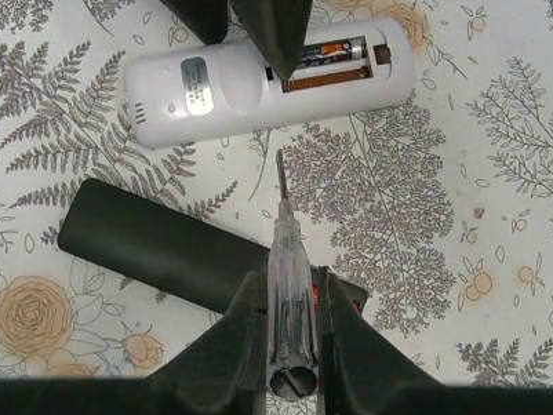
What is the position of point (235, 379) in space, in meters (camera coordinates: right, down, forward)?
(-0.006, 0.025, 0.077)

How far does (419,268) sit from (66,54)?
8.28 inches

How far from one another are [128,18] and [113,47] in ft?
0.056

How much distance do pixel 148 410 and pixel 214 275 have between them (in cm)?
22.5

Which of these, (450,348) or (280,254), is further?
(450,348)

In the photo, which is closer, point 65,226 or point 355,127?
point 65,226

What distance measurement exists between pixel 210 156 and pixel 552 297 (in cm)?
19.3

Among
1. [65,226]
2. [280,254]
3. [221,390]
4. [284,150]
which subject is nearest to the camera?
[221,390]

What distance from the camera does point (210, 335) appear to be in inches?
3.87

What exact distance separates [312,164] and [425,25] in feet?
0.319

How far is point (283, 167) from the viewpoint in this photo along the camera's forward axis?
0.915ft

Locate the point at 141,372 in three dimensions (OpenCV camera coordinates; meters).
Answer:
(-0.066, 0.082, 0.268)

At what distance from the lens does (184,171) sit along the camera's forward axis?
27.7 cm

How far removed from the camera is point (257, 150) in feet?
0.914

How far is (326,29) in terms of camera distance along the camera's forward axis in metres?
0.270

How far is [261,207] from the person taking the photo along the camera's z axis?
276 mm

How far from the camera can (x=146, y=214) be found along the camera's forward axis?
10.28 inches

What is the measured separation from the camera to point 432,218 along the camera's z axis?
0.279m

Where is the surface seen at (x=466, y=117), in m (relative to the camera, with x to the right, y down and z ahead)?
(0.101, -0.048, 0.284)

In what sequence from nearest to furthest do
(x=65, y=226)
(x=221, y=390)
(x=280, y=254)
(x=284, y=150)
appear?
(x=221, y=390) → (x=280, y=254) → (x=65, y=226) → (x=284, y=150)

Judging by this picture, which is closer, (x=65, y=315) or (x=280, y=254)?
(x=280, y=254)

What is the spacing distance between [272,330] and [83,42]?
0.218m

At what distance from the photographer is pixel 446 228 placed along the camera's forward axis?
279 millimetres
